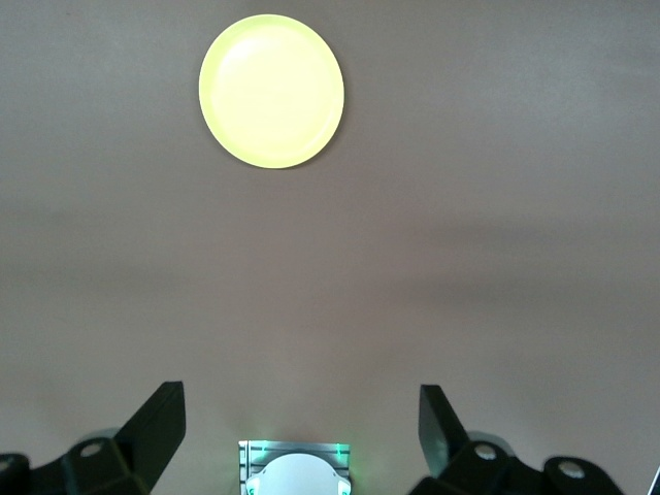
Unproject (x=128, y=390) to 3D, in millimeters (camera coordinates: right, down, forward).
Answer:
(-341, 236, 661)

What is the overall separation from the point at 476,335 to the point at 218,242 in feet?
1.402

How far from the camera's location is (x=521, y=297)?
61.5 cm

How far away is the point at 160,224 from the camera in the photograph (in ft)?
1.885

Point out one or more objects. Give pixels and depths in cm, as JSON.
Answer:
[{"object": "yellow plate", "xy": [271, 91], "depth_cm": 51.6}]

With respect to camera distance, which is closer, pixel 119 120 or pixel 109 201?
pixel 119 120

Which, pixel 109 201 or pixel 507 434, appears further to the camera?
pixel 507 434

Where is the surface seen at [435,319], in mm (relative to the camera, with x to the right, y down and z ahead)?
(162, 110, 625)

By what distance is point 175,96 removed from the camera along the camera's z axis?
522mm

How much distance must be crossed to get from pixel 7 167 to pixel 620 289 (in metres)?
0.914

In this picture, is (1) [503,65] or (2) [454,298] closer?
(1) [503,65]

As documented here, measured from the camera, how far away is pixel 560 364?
2.143 ft

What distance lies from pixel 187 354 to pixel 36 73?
443mm

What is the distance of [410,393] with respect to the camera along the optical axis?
668 millimetres

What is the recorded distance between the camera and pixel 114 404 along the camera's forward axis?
670 mm

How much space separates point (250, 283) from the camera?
604 millimetres

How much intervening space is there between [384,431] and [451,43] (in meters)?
0.613

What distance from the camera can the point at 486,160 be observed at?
55.1 centimetres
